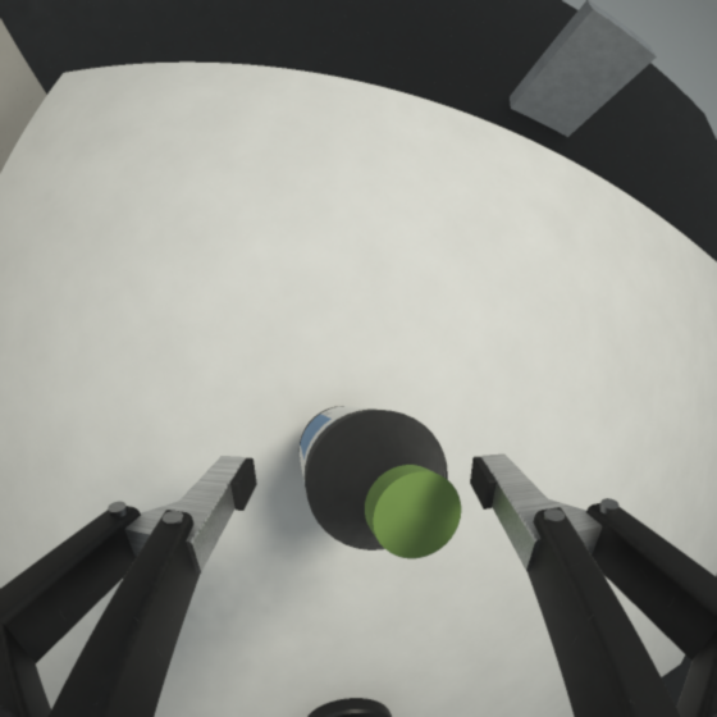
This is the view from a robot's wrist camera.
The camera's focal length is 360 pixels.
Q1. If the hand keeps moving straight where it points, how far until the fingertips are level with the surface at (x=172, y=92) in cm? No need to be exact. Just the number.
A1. 23

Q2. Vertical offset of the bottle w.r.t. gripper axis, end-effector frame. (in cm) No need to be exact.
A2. down by 1

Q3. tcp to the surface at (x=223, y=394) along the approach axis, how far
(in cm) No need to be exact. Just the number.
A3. 16

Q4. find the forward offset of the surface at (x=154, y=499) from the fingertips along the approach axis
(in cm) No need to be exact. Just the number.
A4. 12

